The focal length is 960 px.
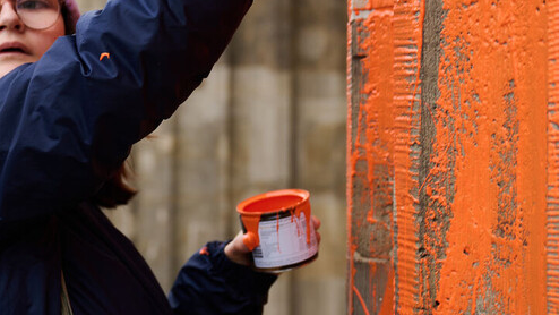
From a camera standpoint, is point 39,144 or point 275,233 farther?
point 275,233

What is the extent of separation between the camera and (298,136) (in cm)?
457

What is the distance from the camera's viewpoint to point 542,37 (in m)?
1.48

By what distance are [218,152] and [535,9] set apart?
10.2 ft

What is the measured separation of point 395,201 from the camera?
5.76 feet

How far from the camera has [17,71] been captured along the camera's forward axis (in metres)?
1.42

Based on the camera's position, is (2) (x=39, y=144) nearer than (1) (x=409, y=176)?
Yes

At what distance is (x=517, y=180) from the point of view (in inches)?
60.4

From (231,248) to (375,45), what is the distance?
525 mm

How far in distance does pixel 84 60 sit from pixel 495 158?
2.21 ft

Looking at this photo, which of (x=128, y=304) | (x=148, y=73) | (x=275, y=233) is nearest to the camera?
(x=148, y=73)

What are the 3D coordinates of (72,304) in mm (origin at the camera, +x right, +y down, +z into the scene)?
(-327, 231, 1530)

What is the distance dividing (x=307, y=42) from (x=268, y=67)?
0.23 metres

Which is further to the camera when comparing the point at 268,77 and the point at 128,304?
the point at 268,77

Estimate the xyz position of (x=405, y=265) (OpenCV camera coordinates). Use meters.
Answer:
(0.22, 0.19, 1.70)

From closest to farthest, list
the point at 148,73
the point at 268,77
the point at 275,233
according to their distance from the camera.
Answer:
the point at 148,73
the point at 275,233
the point at 268,77

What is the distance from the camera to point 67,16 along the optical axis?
6.29 ft

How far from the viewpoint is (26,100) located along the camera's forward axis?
4.44 ft

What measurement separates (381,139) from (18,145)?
0.78m

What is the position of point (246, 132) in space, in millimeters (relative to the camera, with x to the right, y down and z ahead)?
(-158, -121, 4528)

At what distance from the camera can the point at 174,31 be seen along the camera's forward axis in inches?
52.7

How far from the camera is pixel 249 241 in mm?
1995

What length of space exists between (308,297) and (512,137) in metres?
3.13
